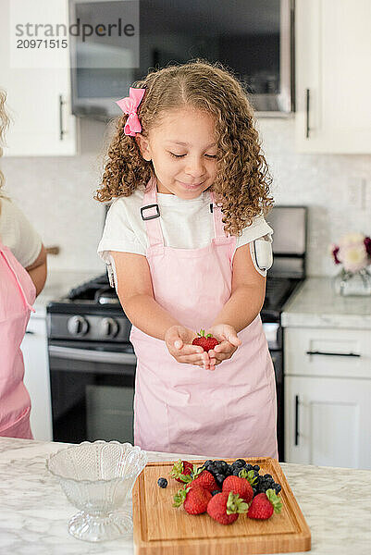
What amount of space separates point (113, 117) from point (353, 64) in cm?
91

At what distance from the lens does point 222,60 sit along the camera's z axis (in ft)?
7.88

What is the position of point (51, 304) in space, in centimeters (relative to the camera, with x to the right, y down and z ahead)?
(-48, 10, 249)

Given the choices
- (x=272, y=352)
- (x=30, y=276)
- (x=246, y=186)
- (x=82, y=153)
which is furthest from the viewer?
(x=82, y=153)

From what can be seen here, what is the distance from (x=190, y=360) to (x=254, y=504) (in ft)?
1.02

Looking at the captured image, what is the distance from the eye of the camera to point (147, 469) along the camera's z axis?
1171mm

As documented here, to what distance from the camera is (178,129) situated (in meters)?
1.39

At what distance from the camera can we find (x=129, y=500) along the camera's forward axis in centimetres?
112

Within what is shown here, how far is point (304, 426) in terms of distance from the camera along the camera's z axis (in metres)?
2.38

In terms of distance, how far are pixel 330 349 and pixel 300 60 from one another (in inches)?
40.1

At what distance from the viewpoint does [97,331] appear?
246cm

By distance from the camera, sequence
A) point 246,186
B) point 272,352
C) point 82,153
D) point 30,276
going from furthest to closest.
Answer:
point 82,153 > point 272,352 > point 30,276 > point 246,186

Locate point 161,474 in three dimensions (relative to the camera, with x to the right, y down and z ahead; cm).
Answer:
(-4, 33, 115)

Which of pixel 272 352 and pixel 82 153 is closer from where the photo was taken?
pixel 272 352

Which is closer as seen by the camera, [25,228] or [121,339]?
[25,228]

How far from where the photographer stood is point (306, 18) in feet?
7.91

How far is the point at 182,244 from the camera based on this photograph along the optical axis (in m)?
1.56

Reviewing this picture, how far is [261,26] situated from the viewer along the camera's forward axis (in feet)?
7.79

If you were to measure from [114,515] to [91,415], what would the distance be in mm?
1522

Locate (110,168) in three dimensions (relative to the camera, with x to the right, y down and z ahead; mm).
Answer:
(-169, -246, 1562)

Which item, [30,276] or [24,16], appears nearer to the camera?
[30,276]

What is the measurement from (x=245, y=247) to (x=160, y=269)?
0.20m

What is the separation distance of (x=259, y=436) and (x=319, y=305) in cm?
92
